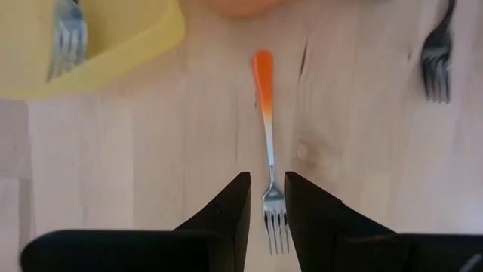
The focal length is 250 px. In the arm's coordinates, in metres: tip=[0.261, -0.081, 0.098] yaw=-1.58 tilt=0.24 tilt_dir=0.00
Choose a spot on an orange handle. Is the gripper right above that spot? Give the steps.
Orange handle: pixel (266, 129)
Going straight down, the gripper lands at: (255, 146)
Error right in the picture ≈ 0.009 m
Error up in the picture ≈ 0.015 m
Picture right, in the arm's axes = (cos(yaw), sin(yaw)) = (cos(-1.58), sin(-1.58)) = (-0.009, -1.000)
Picture up, in the arm's axes = (-sin(yaw), cos(yaw)) = (1.000, -0.009)
Move = error right · picture right + error up · picture up = 0.009 · (-0.009, -1.000) + 0.015 · (1.000, -0.009) = (0.015, -0.009) m
Goal = tip + move = (0.261, -0.081) + (0.015, -0.009) = (0.276, -0.090) m
Length of the move = √(0.015² + (-0.009)²) = 0.017 m
Lined up (within 0.02 m)? 0.017 < 0.02, so yes
